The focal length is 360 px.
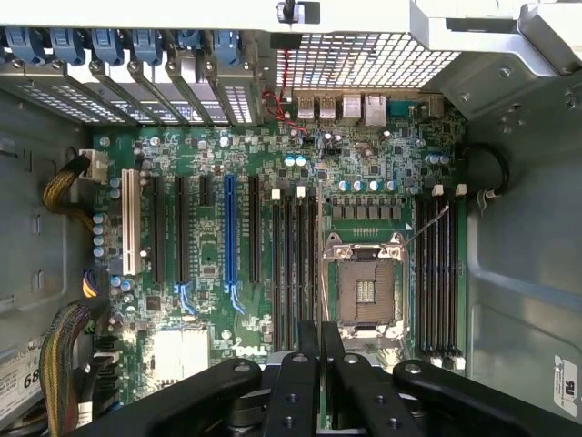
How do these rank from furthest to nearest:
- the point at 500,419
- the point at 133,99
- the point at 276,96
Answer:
1. the point at 276,96
2. the point at 133,99
3. the point at 500,419

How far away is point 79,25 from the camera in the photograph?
0.151m

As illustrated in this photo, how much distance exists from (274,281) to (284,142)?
0.119m

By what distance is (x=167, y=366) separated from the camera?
0.301 meters

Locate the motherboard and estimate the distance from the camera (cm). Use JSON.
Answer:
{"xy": [210, 300], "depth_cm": 30.6}

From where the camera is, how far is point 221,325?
30.7 centimetres

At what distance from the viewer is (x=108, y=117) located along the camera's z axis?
0.901ft

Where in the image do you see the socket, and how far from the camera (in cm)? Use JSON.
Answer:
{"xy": [364, 287], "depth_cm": 31.0}

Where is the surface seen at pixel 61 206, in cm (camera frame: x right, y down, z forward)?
(-16.6, -1.2, 25.8)

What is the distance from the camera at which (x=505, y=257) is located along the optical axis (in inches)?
10.50

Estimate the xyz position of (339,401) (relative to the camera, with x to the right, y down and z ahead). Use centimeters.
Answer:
(1.4, 5.0, 9.9)

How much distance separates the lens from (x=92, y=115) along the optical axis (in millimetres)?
268

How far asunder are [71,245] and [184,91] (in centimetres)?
15.6

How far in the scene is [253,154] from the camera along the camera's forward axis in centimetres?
30.5

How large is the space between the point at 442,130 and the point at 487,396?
0.891ft

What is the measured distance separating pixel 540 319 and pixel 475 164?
0.436 ft

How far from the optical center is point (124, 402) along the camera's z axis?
0.304 m

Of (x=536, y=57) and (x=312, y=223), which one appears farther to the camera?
(x=312, y=223)

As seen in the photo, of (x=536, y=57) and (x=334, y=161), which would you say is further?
(x=334, y=161)
